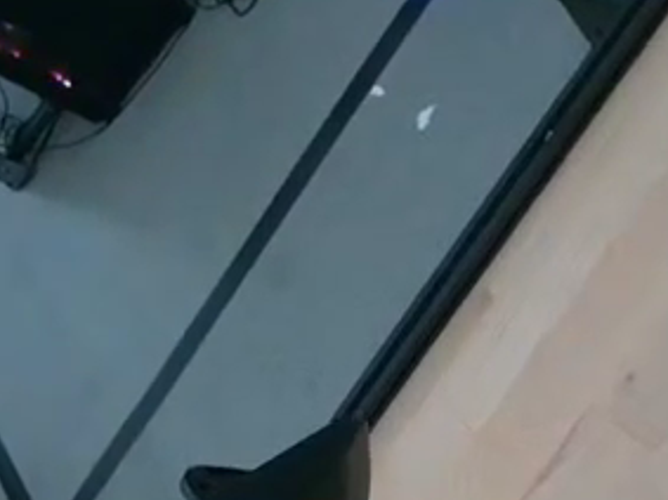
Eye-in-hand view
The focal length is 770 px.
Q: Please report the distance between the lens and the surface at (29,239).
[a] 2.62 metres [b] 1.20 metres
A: [a] 2.62 metres
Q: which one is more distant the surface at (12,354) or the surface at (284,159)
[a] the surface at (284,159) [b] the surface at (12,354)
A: [b] the surface at (12,354)
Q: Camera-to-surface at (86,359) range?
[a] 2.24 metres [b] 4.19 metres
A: [a] 2.24 metres
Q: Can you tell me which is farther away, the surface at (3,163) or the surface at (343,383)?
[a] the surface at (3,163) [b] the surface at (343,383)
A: [a] the surface at (3,163)
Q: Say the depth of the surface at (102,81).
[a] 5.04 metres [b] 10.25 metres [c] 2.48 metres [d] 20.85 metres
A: [c] 2.48 metres
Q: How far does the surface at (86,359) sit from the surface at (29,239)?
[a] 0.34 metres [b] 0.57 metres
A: [b] 0.57 metres
